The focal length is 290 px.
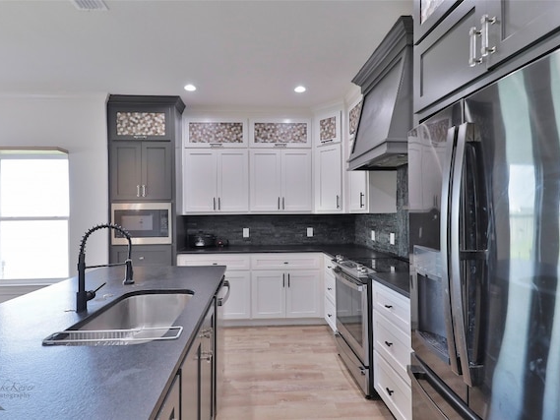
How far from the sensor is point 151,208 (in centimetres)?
349

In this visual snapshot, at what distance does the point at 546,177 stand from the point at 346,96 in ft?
10.1

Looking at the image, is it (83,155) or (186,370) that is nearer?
(186,370)

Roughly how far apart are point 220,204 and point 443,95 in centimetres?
302

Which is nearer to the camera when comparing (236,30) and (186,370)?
(186,370)

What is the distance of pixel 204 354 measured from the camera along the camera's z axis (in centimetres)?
142

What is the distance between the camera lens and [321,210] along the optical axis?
12.5 feet

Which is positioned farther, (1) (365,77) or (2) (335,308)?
(2) (335,308)

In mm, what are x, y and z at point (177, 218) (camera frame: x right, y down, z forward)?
(-1275, 109, 3606)

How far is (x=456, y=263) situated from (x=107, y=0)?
2454mm

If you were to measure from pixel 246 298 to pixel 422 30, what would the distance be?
3103 millimetres

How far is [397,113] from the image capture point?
2020mm

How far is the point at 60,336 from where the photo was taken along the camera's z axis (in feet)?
3.42

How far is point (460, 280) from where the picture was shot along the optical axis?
0.90 metres

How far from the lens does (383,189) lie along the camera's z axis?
10.2 feet

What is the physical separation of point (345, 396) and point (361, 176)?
207cm

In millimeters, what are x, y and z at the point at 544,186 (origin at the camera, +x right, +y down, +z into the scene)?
(632, -57, 725)

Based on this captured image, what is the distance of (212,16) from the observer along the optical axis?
6.71ft

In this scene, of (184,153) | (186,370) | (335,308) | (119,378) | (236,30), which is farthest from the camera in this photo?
(184,153)

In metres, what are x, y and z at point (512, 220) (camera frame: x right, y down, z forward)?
(0.62, 0.03, 0.81)

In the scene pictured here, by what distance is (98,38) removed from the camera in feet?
7.48

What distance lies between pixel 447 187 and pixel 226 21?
1948 millimetres

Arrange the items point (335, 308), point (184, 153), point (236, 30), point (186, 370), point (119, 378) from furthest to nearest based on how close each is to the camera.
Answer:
point (184, 153), point (335, 308), point (236, 30), point (186, 370), point (119, 378)
